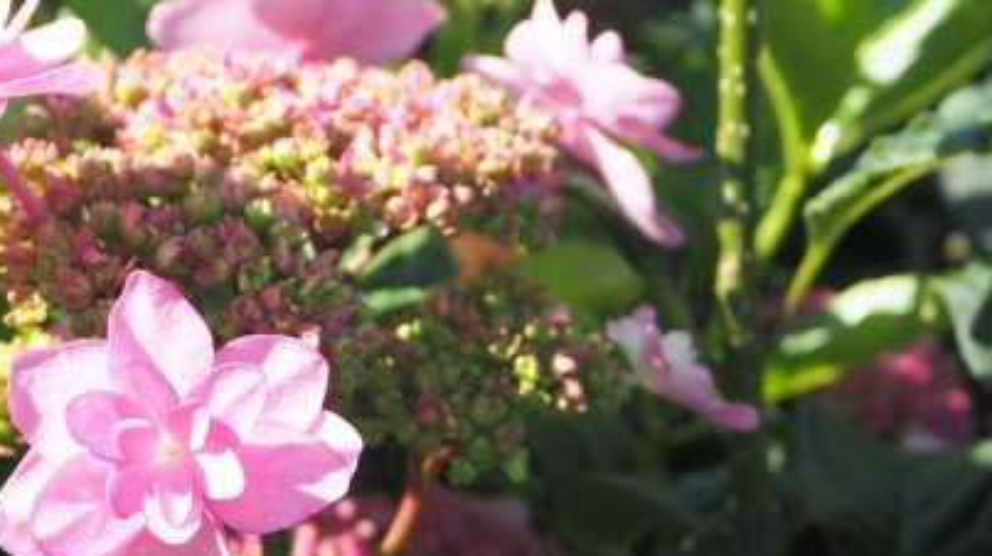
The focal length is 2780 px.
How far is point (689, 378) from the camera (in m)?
0.408
